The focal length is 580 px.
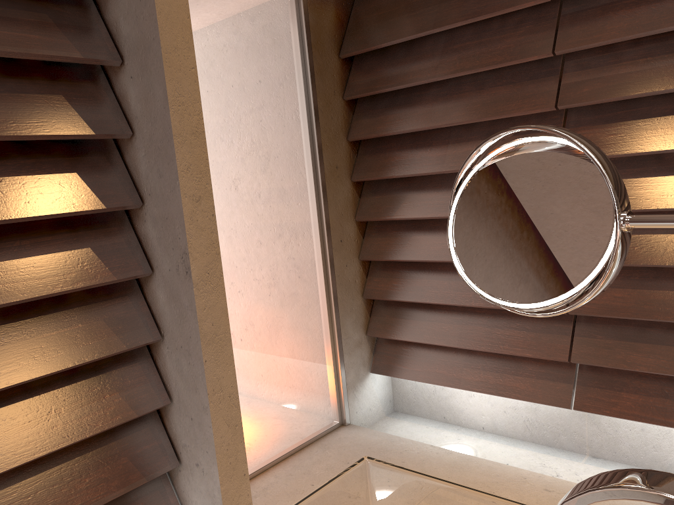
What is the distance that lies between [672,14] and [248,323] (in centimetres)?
182

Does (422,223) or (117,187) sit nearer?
(117,187)

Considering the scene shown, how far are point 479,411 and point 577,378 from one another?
0.58 m

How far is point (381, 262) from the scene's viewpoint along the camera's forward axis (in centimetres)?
284

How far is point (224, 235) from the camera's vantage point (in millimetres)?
2249

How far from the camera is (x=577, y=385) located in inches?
88.6

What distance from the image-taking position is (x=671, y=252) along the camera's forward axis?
1944mm

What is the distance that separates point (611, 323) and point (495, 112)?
906 millimetres

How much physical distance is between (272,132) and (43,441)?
1.46m

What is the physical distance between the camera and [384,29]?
255cm

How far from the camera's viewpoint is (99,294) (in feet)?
5.21

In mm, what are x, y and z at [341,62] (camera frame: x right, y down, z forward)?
(20, -882, 2710)

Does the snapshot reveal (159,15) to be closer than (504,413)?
Yes

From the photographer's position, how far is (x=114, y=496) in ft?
5.05

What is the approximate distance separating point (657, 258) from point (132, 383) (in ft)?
5.63

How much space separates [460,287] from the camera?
2510mm

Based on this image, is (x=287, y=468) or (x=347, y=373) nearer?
(x=287, y=468)

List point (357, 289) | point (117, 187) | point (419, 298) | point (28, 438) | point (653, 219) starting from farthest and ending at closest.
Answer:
point (357, 289) > point (419, 298) > point (117, 187) > point (28, 438) > point (653, 219)

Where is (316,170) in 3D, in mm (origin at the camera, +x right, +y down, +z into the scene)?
(-90, -368, 2619)

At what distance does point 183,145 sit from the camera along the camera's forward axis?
1.49 metres

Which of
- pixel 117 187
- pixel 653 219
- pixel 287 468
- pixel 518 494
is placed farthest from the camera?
pixel 287 468

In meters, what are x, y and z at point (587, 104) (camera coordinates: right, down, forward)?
(0.87, -0.52, 2.03)

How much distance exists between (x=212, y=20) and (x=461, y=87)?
102 centimetres
